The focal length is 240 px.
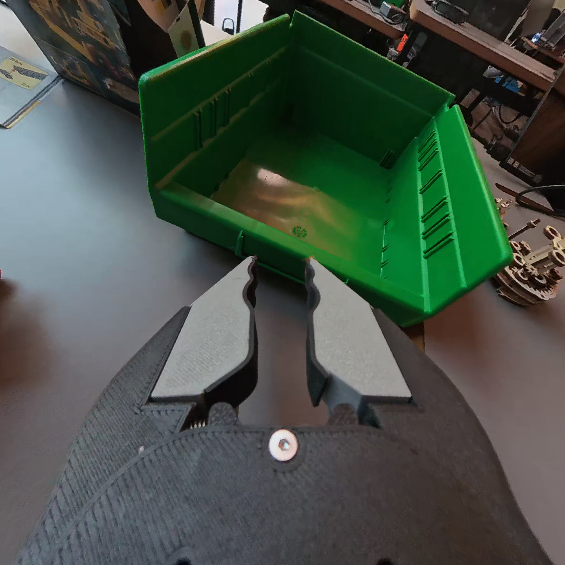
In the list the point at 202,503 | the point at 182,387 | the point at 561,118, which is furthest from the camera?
the point at 561,118

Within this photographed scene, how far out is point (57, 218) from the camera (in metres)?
0.174

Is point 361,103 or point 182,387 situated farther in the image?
point 361,103

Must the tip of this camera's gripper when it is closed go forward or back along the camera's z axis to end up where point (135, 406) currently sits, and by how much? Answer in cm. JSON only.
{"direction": "back", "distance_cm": 9.2}

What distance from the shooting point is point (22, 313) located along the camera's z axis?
13.9 cm

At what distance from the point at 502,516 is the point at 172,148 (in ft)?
0.659

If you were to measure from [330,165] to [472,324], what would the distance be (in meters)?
0.245

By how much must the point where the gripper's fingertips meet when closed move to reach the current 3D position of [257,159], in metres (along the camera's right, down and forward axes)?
(-0.029, -0.129, 0.124)

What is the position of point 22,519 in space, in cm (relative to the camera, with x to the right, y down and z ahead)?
(-11.1, 10.1, 10.1)

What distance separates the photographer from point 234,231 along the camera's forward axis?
155mm

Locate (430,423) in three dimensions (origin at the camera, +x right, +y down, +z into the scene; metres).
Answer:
(0.036, 0.034, 0.058)

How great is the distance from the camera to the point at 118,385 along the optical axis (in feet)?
0.213

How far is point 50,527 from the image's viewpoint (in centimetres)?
4.2

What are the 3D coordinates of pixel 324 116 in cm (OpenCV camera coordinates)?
(5.9, -23.3, 33.2)

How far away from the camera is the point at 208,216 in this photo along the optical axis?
0.498 ft

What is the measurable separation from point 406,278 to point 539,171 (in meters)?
0.443

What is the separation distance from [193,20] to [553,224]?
531 millimetres

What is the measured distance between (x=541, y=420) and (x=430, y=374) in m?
0.195

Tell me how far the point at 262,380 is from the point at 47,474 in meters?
0.109

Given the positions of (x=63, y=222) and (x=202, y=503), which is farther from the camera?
(x=63, y=222)

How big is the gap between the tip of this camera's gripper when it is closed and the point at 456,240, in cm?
12.6

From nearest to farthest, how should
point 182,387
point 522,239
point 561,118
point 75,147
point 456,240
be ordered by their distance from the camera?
point 182,387
point 456,240
point 75,147
point 522,239
point 561,118

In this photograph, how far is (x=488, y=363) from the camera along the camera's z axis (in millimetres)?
188

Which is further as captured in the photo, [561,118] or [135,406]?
[561,118]

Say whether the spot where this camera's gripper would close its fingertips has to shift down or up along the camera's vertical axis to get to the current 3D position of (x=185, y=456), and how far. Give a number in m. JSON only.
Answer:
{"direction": "down", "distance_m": 0.049}

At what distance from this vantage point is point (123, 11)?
15.6 cm

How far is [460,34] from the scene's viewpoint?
3.514 feet
